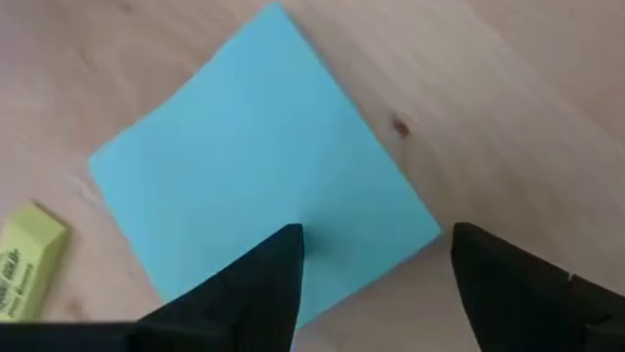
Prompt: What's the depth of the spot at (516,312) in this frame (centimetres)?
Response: 7.3 centimetres

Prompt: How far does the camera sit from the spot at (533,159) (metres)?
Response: 0.094 metres

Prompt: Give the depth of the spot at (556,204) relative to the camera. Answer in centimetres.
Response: 9.3 centimetres

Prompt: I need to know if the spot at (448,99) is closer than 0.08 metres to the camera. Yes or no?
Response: no

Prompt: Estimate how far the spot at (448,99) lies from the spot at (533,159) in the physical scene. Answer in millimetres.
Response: 25 millimetres

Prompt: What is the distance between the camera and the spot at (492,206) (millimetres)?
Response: 98 millimetres

